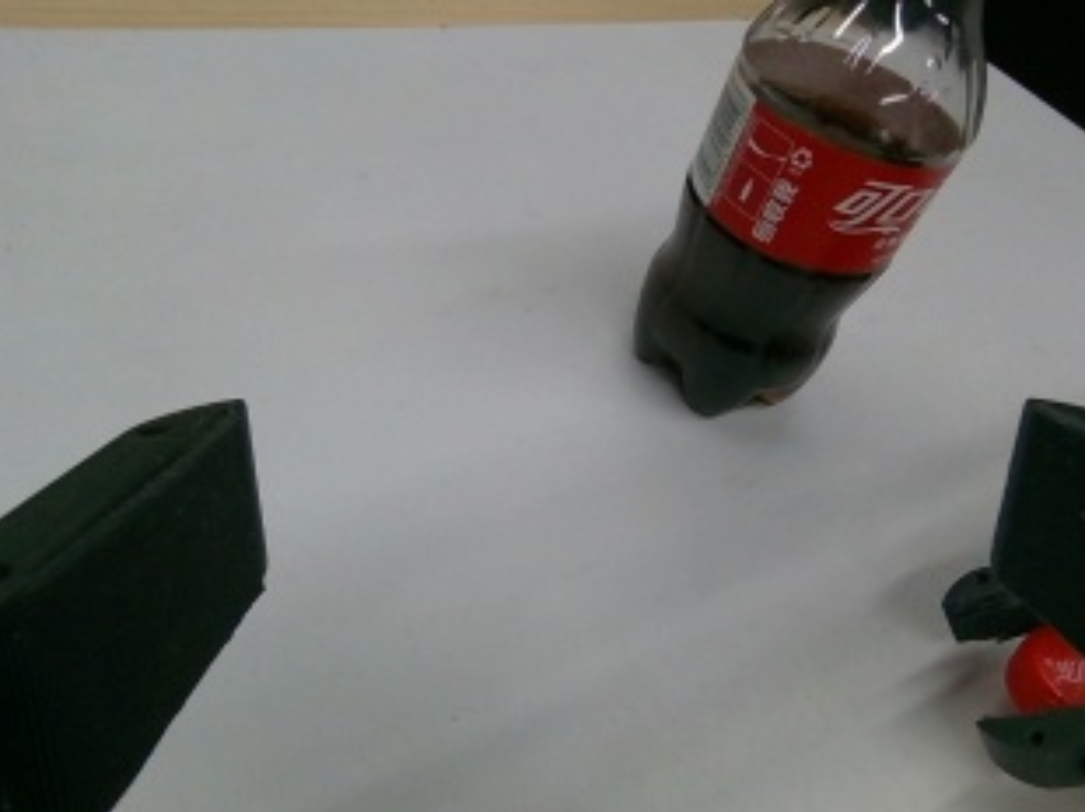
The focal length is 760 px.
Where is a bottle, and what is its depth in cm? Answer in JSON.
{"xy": [848, 113], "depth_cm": 17.2}
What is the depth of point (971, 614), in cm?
20.0
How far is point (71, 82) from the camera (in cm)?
28.0
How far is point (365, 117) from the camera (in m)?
0.31
